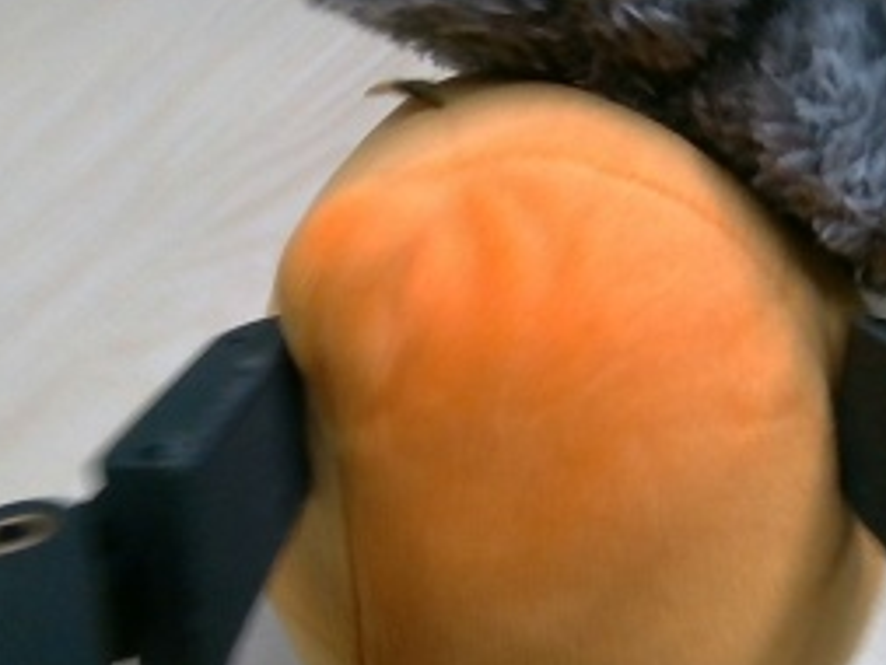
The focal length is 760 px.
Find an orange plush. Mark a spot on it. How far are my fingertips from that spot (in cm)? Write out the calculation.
Where the fingertips would meet: pixel (569, 362), depth ≈ 11.4 cm
Orange plush: pixel (583, 561), depth ≈ 8.2 cm
Forward = object depth - fingertip depth = 8.2 - 11.4 = -3.2 cm
Right of the fingertips ≈ -0.1 cm
Down from the fingertips ≈ 1.9 cm
Total distance = sqrt(forward^2 + right^2 + down^2) = sqrt((-3.2)^2 + (-0.1)^2 + 1.9^2) = 3.7 cm
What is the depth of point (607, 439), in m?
0.082
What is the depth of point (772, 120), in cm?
10.9
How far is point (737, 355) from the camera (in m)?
0.085
